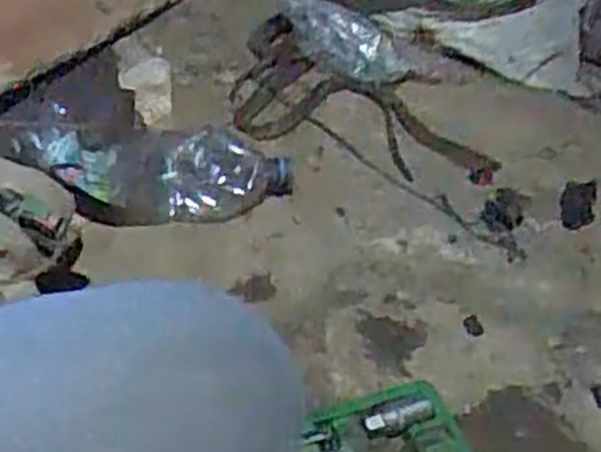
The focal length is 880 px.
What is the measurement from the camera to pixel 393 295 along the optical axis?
93.5cm

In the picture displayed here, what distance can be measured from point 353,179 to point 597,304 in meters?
0.295

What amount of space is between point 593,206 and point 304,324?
1.329 ft

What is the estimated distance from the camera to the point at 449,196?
1031 millimetres

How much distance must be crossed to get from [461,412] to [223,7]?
643mm

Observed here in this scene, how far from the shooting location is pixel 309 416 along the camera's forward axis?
2.602 feet

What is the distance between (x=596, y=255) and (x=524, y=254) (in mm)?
82

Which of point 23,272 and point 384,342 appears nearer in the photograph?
point 23,272

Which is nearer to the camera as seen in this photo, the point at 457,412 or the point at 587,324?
the point at 457,412

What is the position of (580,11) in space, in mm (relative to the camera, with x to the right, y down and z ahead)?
(378, -290, 1245)

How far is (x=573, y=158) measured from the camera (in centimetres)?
112.6

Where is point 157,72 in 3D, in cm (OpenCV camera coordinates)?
(-17.6, -18.9, 109.0)

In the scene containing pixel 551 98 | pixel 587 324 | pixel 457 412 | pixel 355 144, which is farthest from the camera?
pixel 551 98

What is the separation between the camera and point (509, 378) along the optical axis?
0.881m

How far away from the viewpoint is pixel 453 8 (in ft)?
3.959

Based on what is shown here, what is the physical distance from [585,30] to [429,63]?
0.755 feet

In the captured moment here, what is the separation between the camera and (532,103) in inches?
47.21

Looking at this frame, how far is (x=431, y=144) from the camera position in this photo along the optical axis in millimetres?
1082

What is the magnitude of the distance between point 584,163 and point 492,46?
0.702 feet

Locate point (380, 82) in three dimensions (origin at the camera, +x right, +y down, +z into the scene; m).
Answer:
(0.101, -0.182, 1.141)

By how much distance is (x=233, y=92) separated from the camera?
1131 mm

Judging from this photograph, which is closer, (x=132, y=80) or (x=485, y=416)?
(x=485, y=416)

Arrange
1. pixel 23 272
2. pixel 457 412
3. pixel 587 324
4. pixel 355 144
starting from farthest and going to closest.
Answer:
pixel 355 144 > pixel 587 324 > pixel 457 412 > pixel 23 272
